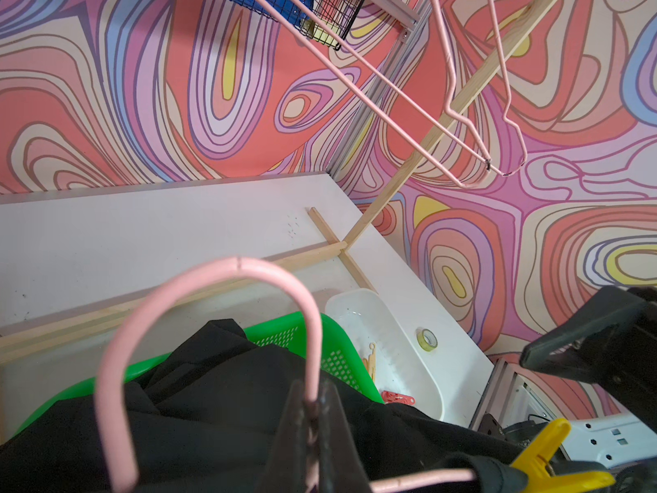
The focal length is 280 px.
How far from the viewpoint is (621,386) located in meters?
0.207

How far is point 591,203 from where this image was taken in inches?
23.67

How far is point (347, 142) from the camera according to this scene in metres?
0.933

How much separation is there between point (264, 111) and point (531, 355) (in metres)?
0.652

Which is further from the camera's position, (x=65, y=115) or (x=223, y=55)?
(x=223, y=55)

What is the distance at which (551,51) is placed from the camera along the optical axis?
1.934ft

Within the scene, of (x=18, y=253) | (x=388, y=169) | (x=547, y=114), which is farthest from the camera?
(x=388, y=169)

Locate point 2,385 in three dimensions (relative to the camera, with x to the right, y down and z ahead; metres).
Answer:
(-0.352, 0.141, 0.271)

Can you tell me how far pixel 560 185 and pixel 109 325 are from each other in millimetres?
857

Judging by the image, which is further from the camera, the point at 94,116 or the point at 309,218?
the point at 309,218

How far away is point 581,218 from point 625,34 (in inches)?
12.25

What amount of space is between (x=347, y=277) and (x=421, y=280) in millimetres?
320

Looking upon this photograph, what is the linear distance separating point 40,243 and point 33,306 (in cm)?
10.1

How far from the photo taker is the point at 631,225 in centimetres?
57.3

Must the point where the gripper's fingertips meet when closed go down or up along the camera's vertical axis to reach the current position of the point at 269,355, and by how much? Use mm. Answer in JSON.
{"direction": "down", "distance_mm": 60}

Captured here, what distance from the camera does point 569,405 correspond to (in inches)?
27.92

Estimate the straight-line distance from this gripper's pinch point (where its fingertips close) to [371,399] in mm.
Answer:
337

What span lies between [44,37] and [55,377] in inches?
15.75

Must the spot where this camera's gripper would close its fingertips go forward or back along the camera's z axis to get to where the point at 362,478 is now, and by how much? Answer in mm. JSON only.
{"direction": "back", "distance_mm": 36}

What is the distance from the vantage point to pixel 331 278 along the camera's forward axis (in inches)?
25.36

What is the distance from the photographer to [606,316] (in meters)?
0.185

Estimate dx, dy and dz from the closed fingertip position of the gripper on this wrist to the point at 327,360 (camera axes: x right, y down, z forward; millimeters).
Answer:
(3, 120, 346)

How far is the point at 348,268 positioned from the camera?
689mm

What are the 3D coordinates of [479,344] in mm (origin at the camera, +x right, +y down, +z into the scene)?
(419, 258, 812)

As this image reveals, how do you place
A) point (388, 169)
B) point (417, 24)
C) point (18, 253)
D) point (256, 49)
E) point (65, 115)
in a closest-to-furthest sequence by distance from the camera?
point (18, 253)
point (65, 115)
point (256, 49)
point (417, 24)
point (388, 169)

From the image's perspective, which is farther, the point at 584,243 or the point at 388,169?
the point at 388,169

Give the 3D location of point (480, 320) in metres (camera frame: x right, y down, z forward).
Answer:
(0.413, 0.190, 0.794)
